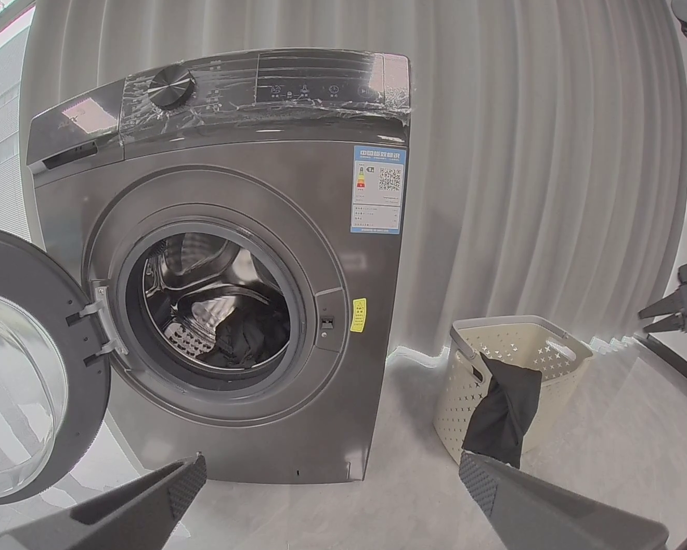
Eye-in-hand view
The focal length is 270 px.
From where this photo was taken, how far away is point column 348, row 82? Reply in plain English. Relative to the camera, point column 348, row 82 sits at a depth of 30.0 cm.
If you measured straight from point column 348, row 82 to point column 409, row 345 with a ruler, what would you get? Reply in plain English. A string stretched from point column 348, row 82 to point column 409, row 345 would measure 104.1 cm.
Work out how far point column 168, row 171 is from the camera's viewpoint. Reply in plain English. The picture puts point column 168, row 171 at a depth of 31.4 cm.
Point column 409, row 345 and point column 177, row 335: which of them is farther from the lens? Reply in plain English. Of point column 409, row 345 and point column 177, row 335, the camera is farther from point column 409, row 345.
